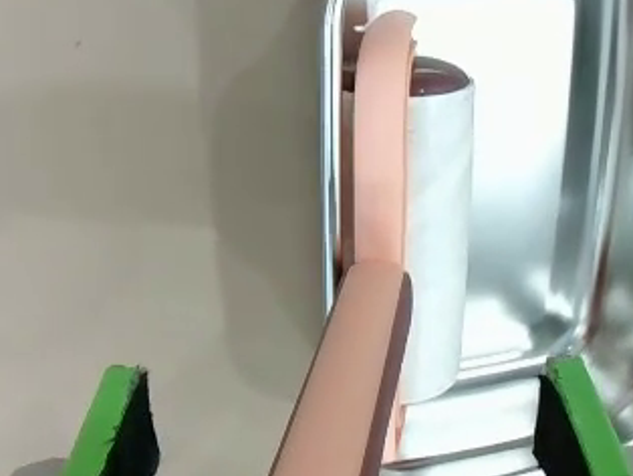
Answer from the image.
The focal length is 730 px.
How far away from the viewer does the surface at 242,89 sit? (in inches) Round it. 9
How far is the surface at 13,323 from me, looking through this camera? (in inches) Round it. 9
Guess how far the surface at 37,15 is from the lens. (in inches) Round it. 8
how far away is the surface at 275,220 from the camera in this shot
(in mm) 241
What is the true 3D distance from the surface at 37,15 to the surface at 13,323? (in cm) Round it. 11
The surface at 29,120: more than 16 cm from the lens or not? yes
